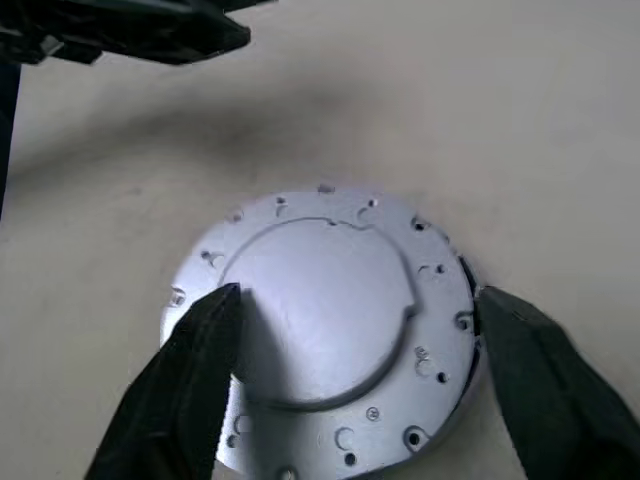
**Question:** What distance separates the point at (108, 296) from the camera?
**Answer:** The camera is 7.2 inches from the point at (108, 296).

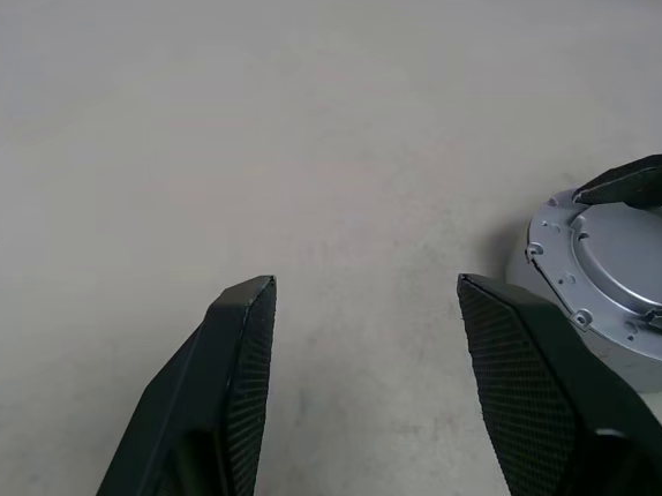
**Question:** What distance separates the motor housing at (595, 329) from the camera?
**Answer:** The camera is 6.6 inches from the motor housing at (595, 329).

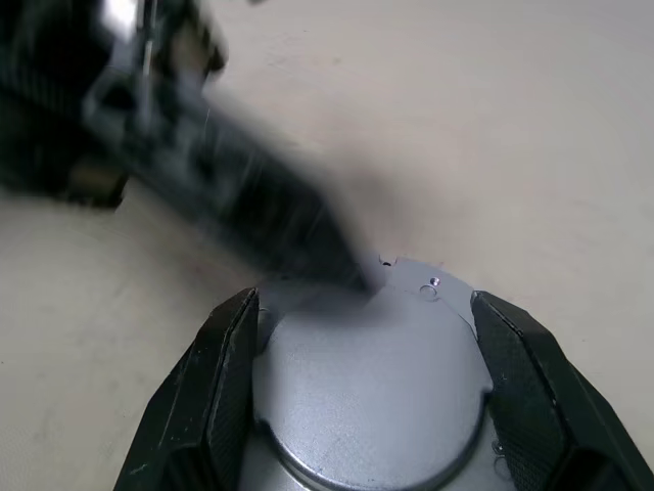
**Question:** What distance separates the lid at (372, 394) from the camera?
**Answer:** The camera is 3.5 inches from the lid at (372, 394).

